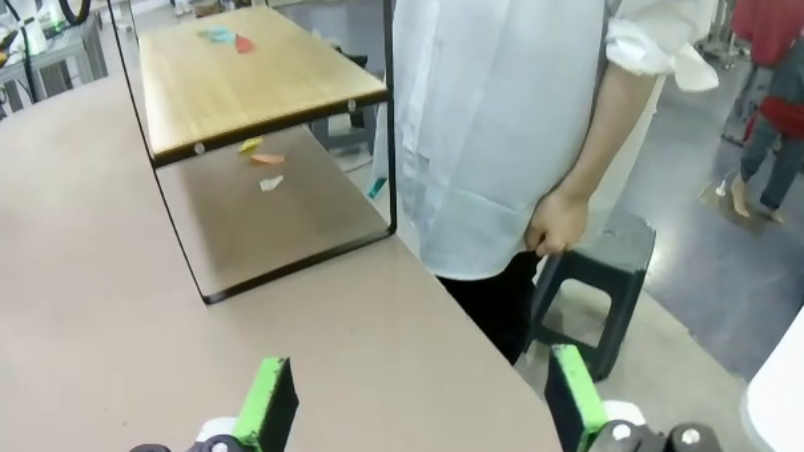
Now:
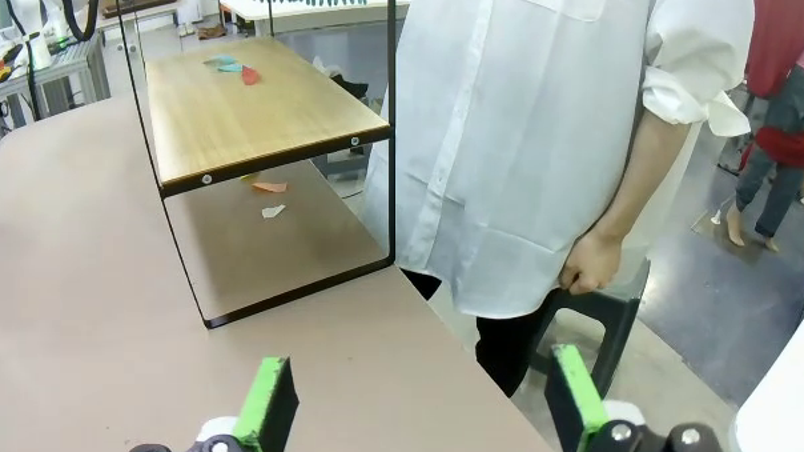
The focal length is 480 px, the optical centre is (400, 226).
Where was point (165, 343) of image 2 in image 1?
[162, 321]
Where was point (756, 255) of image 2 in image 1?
[761, 227]
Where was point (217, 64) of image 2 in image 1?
[210, 35]
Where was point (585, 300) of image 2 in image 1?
[589, 270]
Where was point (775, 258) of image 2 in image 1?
[780, 230]
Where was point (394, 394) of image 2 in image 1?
[399, 368]
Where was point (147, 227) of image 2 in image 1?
[143, 204]
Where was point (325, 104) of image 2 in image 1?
[321, 69]
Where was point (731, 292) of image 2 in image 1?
[737, 264]
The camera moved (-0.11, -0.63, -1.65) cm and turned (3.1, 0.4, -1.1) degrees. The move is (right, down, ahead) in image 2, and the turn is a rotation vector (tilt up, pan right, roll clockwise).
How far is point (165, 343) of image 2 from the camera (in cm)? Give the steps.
Match in image 1: (162, 321)
Lens distortion: too large to triangulate
Depth by eye ≈ 41.9 cm
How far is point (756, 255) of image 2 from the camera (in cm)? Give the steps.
Match in image 1: (761, 227)
Lens distortion: too large to triangulate
Depth by eye ≈ 187.7 cm
